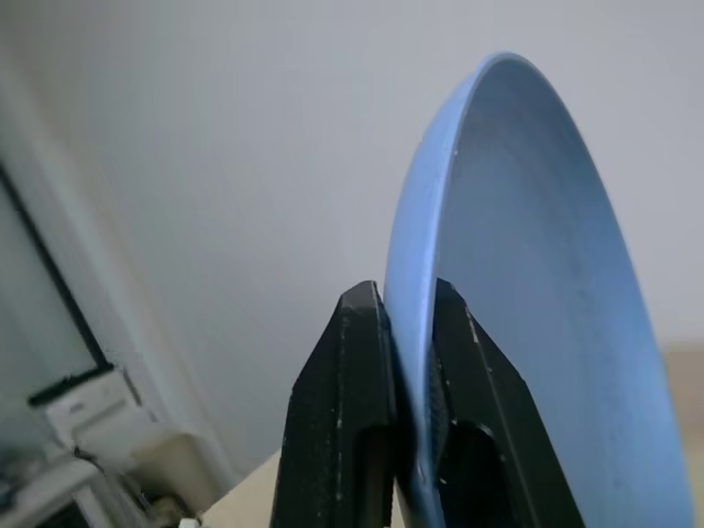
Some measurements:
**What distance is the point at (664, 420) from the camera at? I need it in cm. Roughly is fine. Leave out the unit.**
18

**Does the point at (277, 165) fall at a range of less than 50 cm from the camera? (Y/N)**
N.

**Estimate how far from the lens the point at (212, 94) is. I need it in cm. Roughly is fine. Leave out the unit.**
86

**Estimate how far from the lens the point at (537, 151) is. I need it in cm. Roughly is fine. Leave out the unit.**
16

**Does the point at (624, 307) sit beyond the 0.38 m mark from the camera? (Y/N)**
N.

